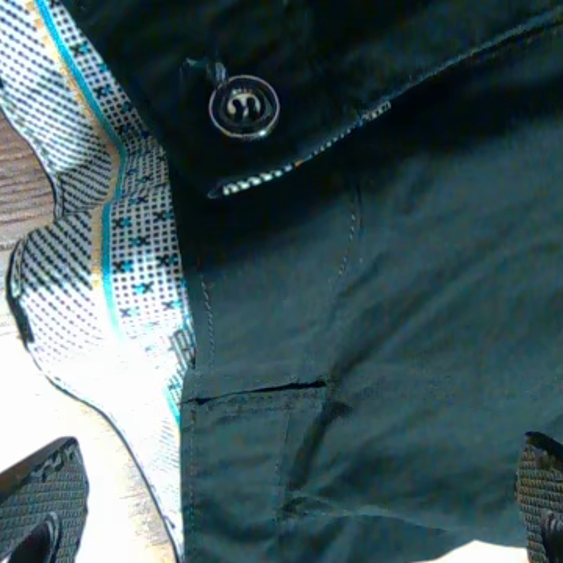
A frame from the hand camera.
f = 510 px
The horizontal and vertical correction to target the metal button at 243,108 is 1 cm left and 6 cm up.
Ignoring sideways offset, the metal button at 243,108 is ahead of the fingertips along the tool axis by 6 cm.
